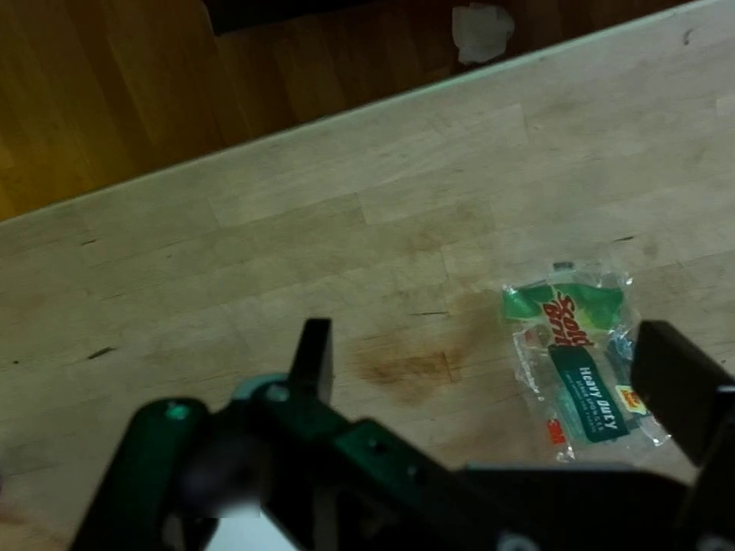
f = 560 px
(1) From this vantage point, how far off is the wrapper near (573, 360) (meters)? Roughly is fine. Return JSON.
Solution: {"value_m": 0.34}
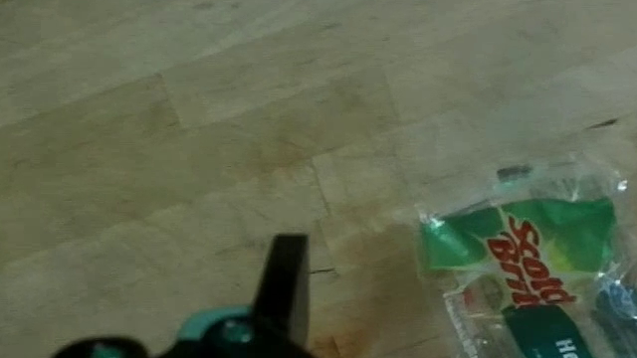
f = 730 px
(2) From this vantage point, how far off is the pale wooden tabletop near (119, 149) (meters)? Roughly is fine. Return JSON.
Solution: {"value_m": 0.27}
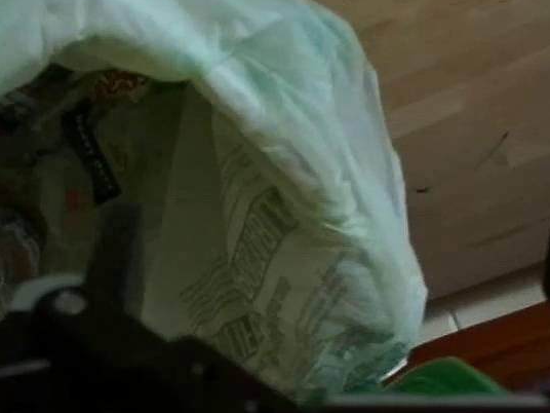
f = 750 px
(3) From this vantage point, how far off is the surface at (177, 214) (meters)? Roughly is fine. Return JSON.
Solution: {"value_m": 0.35}
